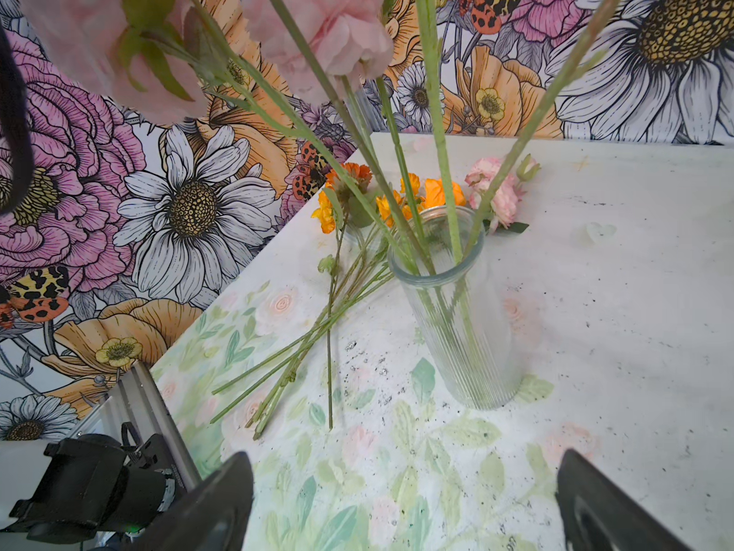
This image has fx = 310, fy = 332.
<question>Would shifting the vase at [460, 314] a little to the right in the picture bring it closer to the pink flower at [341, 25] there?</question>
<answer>no</answer>
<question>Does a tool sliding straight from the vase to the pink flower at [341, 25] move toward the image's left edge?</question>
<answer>yes</answer>
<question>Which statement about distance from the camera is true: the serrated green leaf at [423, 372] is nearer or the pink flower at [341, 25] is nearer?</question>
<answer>the pink flower is nearer</answer>
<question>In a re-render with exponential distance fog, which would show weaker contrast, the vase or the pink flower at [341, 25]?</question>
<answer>the vase</answer>
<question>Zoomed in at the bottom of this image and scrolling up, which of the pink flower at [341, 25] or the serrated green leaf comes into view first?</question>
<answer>the serrated green leaf</answer>
